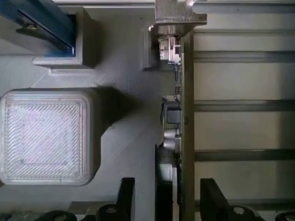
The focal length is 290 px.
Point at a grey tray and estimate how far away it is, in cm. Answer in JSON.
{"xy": [124, 64], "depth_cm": 22.6}
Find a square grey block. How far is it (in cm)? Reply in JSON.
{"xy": [45, 137], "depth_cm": 8.3}
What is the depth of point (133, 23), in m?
0.228
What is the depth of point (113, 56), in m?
0.226
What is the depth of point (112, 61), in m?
0.226
